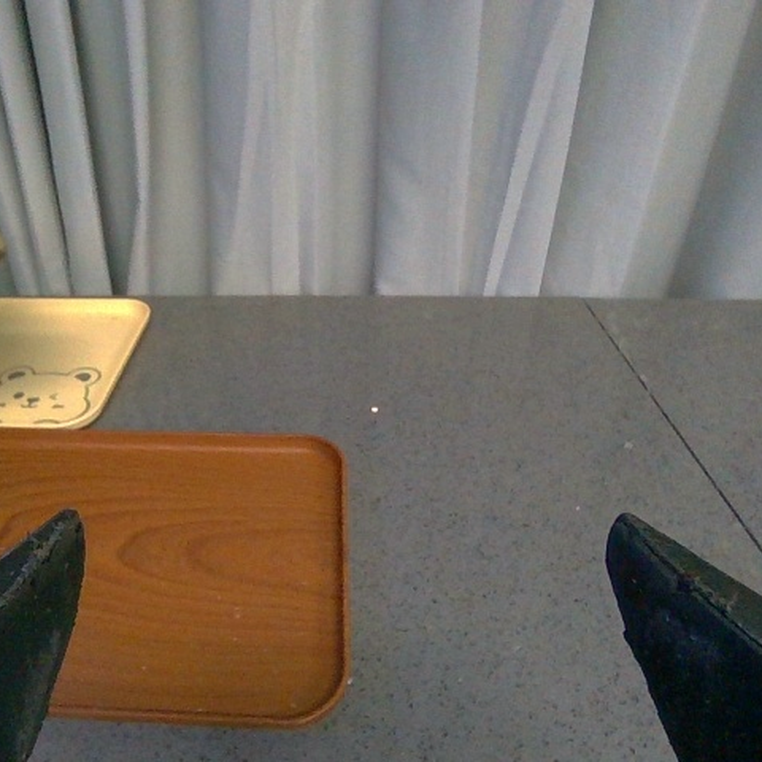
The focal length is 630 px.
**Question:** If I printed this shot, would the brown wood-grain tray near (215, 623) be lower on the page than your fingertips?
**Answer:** Yes.

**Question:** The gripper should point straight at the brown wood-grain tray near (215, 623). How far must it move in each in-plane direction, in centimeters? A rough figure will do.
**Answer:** Left: 5cm, down: 23cm.

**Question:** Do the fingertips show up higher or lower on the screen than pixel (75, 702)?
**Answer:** Higher.

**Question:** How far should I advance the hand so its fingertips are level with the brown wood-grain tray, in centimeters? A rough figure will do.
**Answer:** 17cm.

